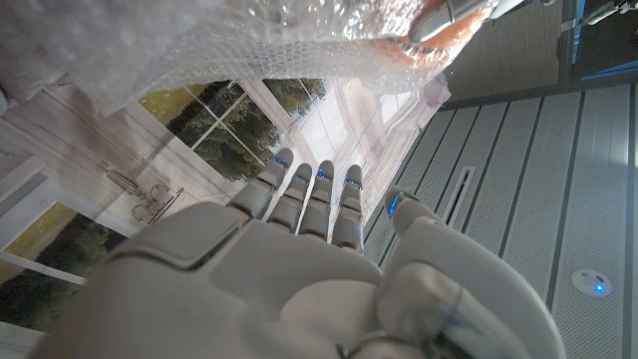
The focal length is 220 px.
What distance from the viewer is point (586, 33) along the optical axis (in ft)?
4.41

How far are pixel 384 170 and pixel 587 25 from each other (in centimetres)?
163.4

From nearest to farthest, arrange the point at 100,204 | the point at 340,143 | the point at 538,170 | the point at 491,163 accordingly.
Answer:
the point at 100,204, the point at 340,143, the point at 538,170, the point at 491,163

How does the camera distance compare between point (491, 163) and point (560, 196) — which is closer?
point (560, 196)

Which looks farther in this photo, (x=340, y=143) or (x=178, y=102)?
(x=340, y=143)

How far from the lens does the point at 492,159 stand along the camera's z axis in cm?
153.9

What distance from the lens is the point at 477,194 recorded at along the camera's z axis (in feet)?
4.65

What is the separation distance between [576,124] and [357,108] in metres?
1.65

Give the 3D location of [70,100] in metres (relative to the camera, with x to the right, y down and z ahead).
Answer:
(-0.392, -0.125, 0.344)

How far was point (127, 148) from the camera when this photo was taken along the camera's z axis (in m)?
0.38

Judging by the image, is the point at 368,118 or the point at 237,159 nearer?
the point at 237,159

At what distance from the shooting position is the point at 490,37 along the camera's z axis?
1608 millimetres

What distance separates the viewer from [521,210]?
48.17 inches

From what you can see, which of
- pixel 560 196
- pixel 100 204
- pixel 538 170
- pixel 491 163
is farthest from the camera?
pixel 491 163

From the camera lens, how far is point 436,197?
5.105ft

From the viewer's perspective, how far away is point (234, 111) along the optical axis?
1.505 feet

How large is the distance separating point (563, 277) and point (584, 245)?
18.0 centimetres

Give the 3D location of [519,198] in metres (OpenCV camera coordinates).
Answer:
(1.129, 0.062, 1.272)

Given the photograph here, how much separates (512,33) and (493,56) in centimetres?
16.1

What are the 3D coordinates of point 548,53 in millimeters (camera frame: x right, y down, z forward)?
(1518, -833, 1492)

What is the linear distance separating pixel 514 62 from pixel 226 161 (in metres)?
2.14

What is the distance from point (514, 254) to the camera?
1106 millimetres

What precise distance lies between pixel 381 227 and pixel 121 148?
1422 mm
